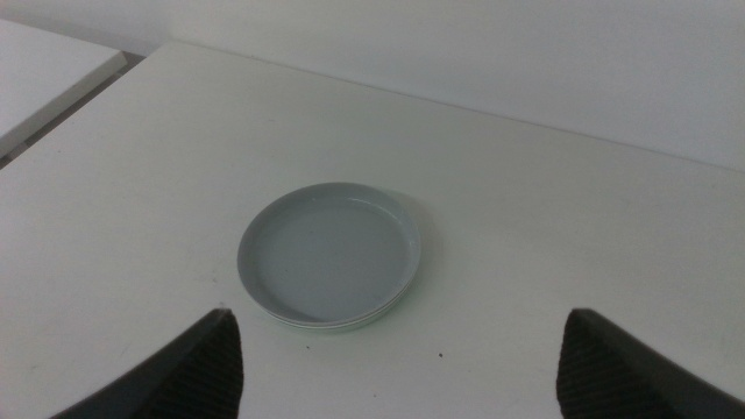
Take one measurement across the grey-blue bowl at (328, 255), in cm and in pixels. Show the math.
Real span ≈ 18.8 cm
Edge pixels: (238, 256), (420, 256)
Span in the image = 420 - 238 = 182 px
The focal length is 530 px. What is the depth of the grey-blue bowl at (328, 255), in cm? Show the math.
Depth = focal length * real span / span in the image = 530 * 18.8 / 182 = 54.7 cm
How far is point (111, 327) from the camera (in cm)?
51.7
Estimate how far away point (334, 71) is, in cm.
77.3
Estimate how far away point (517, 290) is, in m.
0.52
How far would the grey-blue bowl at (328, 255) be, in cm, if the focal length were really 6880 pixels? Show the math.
Depth = focal length * real span / span in the image = 6880 * 18.8 / 182 = 710.7 cm
